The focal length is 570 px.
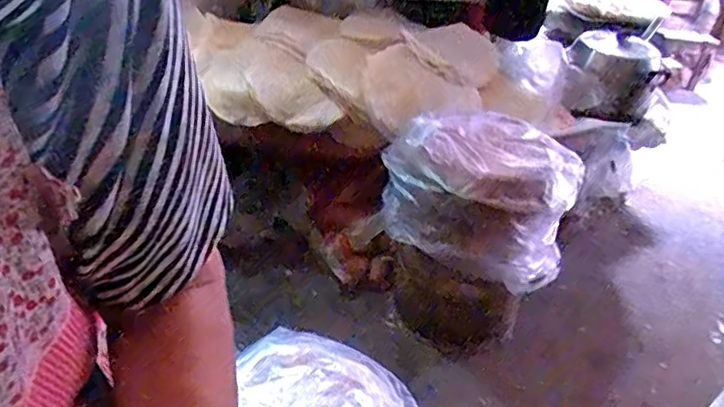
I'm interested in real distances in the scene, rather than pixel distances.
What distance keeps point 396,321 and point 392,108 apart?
0.584m

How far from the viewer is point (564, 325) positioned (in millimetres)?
1758

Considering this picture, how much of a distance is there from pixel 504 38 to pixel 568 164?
1.151 m

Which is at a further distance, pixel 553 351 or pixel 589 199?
pixel 589 199

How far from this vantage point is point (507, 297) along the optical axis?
1.447 meters

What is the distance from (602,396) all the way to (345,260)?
2.600ft

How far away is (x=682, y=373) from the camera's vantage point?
1582 millimetres

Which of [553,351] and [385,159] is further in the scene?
[553,351]

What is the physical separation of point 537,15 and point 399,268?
43.96 inches

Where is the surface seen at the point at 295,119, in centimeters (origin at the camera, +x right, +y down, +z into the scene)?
(-19.7, -24.6, 169.2)

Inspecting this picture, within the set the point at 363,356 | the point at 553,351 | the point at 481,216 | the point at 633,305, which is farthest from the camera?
the point at 633,305

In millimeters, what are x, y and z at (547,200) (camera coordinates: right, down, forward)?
(409, -6, 1267)

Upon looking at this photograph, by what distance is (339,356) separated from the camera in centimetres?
93.0

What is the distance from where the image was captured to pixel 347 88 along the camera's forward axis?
1626 mm

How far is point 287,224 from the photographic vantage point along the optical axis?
5.737 feet

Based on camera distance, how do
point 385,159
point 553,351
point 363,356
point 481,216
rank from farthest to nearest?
point 553,351, point 385,159, point 481,216, point 363,356

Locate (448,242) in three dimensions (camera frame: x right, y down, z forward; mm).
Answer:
(196, 89, 1311)

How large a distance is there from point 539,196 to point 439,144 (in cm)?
26.0

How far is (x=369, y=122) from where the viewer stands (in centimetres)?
157.9

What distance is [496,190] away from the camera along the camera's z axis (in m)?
1.262

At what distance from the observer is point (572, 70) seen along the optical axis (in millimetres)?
1918

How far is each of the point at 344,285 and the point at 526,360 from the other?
1.897 ft

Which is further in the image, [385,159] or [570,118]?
[570,118]
